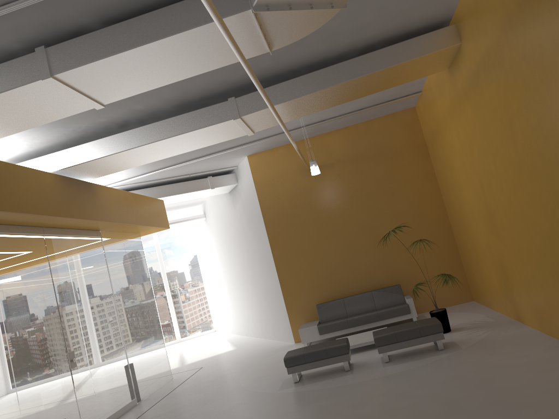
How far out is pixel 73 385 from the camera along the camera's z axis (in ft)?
23.7

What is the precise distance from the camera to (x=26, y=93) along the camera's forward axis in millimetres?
4924

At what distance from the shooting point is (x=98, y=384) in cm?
785

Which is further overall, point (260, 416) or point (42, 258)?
point (42, 258)

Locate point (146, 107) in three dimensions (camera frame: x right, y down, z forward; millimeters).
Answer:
(-1949, -1493, 7099)

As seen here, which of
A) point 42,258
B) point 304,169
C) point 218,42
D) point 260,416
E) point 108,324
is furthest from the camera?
point 304,169

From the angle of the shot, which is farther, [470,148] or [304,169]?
[304,169]

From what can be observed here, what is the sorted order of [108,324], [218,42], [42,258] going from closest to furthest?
[218,42] < [42,258] < [108,324]

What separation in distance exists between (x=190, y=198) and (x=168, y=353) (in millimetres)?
5563

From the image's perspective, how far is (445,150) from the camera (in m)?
9.30

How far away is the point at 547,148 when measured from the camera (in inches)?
194

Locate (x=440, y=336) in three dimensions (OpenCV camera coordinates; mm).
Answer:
(2343, 1858, 7056)

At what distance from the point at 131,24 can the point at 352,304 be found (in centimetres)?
760

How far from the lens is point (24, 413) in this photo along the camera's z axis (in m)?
6.15

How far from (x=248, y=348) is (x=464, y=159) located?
275 inches

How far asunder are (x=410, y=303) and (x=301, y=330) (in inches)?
89.2

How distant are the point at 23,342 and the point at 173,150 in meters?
3.53

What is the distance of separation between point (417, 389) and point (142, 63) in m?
4.71

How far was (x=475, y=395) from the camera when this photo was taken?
495 centimetres

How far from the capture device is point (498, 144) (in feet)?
20.7

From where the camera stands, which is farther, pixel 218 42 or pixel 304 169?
pixel 304 169

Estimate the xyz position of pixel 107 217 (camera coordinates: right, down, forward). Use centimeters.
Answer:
(-305, 14, 861)

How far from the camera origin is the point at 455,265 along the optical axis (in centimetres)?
1060
